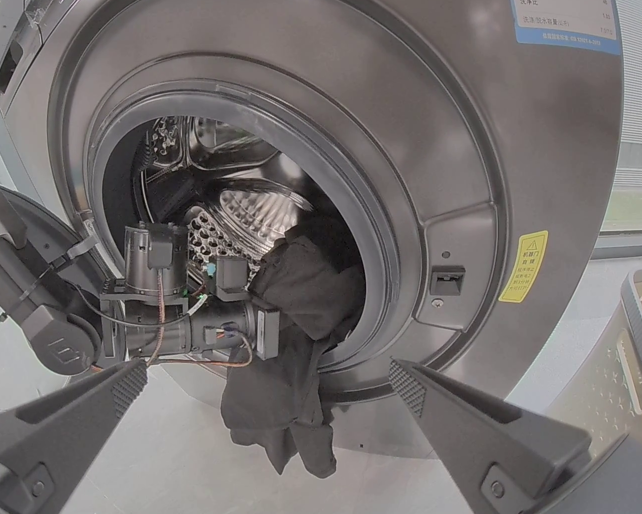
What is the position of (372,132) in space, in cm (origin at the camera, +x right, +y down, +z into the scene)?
(2.8, -6.2, 12.5)

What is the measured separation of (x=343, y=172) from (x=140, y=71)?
14.9 centimetres

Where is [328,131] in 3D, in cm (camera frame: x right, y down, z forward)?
(0.6, -6.6, 13.0)

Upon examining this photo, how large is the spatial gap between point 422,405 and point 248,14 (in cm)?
18.3

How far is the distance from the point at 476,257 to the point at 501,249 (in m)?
0.016

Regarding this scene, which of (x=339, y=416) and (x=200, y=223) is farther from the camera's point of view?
(x=200, y=223)

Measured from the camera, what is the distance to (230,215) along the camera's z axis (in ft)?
1.799

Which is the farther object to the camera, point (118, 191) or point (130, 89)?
point (118, 191)

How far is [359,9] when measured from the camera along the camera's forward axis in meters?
0.084

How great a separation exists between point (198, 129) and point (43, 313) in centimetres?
46.4

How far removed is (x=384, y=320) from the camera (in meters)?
0.206

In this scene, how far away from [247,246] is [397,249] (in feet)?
1.527

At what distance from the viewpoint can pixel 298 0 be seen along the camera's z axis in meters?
0.085

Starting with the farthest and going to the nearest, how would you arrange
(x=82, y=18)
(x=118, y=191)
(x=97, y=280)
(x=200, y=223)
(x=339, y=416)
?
(x=200, y=223) → (x=339, y=416) → (x=97, y=280) → (x=118, y=191) → (x=82, y=18)

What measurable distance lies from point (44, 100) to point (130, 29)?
148mm

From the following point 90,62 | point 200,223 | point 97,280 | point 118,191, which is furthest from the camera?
point 200,223

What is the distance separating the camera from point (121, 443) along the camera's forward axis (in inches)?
17.84

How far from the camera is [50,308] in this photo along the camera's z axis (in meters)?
0.137

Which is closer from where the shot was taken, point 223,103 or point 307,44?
point 307,44

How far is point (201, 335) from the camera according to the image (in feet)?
0.680

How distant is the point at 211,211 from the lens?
55.1 centimetres

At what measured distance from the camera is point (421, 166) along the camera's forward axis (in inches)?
5.10

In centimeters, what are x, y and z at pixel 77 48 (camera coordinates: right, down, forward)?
(-17.2, -15.5, 9.9)
